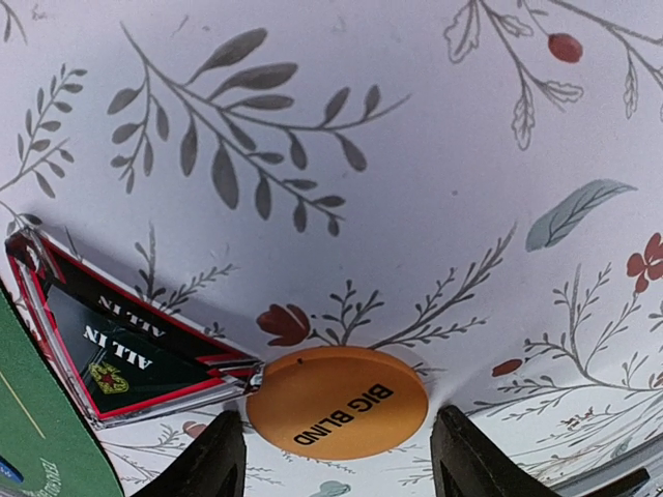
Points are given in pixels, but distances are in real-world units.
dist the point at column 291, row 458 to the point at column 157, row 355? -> 60 mm.
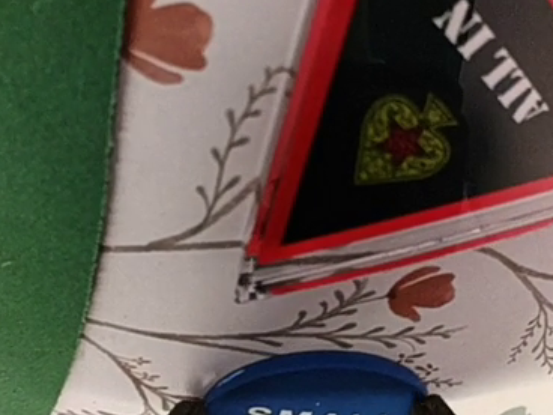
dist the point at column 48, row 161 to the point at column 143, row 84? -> 18 mm.
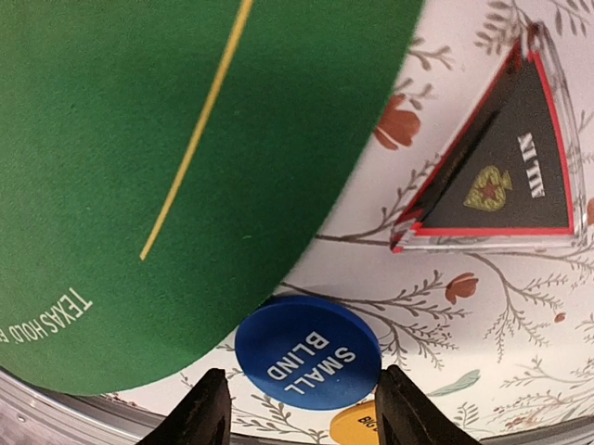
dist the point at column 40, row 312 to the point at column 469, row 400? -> 201 mm.
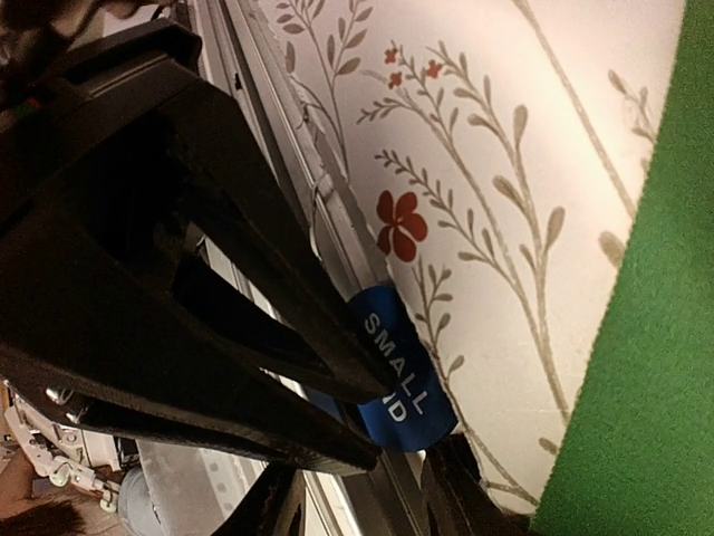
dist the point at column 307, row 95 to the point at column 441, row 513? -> 113 mm.
